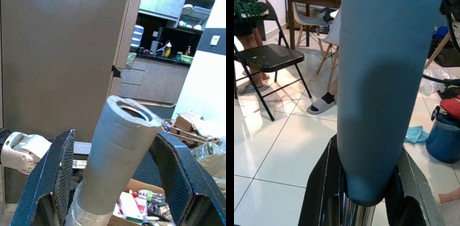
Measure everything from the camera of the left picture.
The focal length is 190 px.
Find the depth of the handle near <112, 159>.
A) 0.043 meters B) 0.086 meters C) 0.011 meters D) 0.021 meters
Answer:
B)
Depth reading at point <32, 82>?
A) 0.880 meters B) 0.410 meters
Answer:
A)
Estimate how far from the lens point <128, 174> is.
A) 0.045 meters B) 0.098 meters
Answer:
B)
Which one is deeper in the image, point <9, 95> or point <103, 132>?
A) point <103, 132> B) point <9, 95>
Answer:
B)
